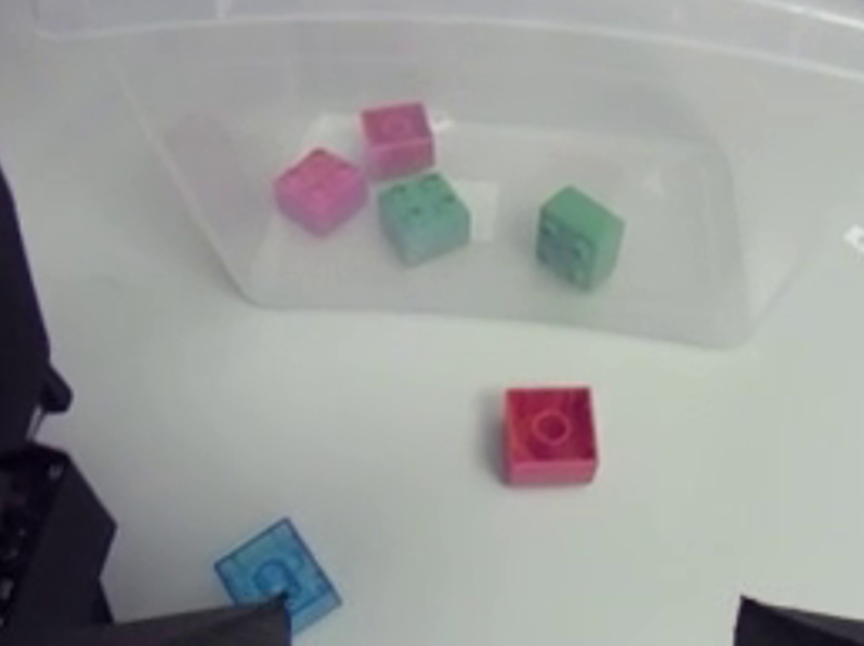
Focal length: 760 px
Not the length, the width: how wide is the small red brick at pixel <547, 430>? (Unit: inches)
I'd estimate 1.3 inches.
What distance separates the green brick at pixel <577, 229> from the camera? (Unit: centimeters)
Estimated at 25.9 centimeters.
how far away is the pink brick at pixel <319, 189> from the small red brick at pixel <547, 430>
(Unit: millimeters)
roughly 120 millimeters
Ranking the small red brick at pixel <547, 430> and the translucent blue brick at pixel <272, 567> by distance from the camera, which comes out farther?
The small red brick sits farther back.
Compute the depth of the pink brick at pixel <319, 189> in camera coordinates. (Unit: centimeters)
It's roughly 24.9 centimeters from the lens.
